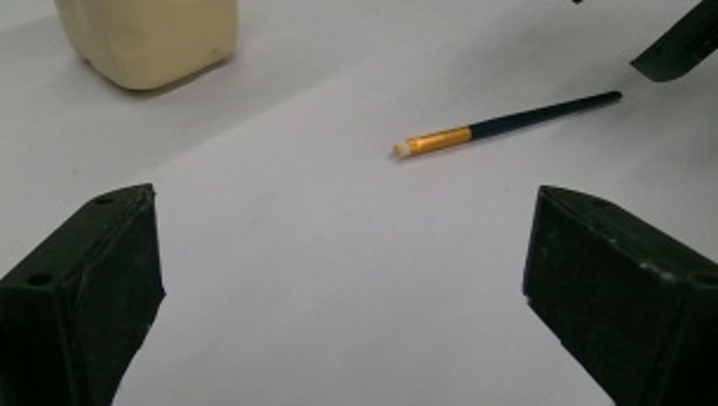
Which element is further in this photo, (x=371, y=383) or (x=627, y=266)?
(x=371, y=383)

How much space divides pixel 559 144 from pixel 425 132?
71 mm

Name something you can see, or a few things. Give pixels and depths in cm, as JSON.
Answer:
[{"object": "cup", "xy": [144, 5], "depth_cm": 23.5}, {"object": "paintbrush", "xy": [507, 123], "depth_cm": 27.9}]

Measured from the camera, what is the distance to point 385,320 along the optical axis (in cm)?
19.2

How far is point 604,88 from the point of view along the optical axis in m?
0.33

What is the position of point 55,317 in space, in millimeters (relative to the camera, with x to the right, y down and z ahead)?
(-41, 16, 65)

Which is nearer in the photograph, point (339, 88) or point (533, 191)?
point (533, 191)

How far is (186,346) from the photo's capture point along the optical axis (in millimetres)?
175

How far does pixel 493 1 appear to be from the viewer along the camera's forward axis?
397 millimetres

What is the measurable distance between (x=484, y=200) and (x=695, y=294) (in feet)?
0.56

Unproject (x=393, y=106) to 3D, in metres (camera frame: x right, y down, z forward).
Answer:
(0.018, -0.054, 0.290)

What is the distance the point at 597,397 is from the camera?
18.1 centimetres

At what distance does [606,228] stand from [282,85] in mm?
233

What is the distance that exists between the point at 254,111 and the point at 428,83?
0.11 metres

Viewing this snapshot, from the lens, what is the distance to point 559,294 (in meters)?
0.10

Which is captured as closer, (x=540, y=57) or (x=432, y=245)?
(x=432, y=245)

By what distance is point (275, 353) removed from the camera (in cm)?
17.8

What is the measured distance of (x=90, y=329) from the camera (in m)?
0.07
